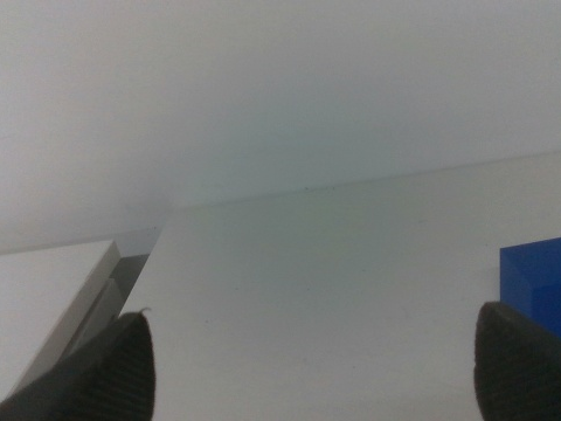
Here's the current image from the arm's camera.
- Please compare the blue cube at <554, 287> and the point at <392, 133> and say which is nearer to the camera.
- The blue cube at <554, 287>
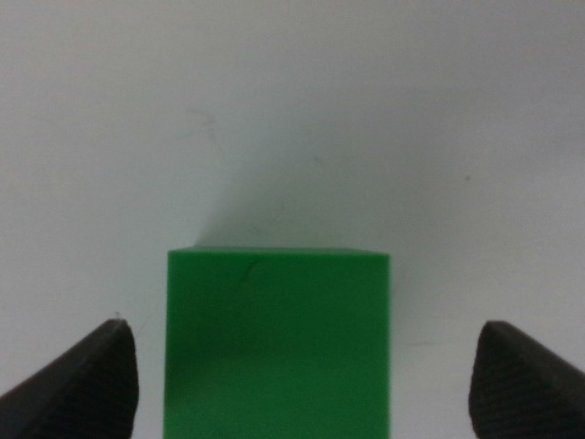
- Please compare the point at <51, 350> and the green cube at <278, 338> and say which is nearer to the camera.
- The green cube at <278, 338>
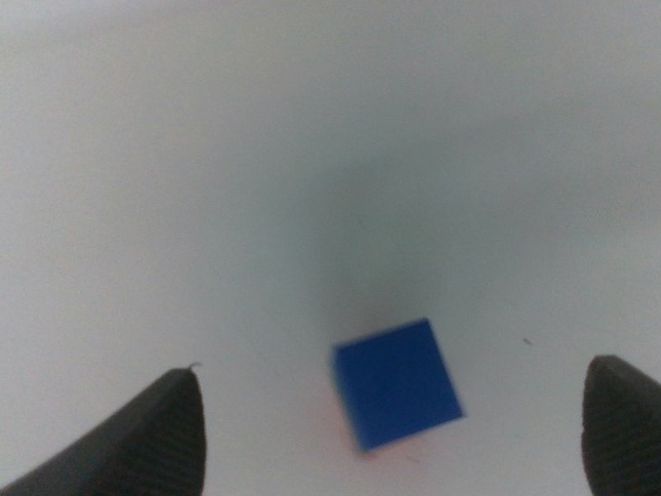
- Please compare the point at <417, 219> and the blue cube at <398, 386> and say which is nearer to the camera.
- The blue cube at <398, 386>
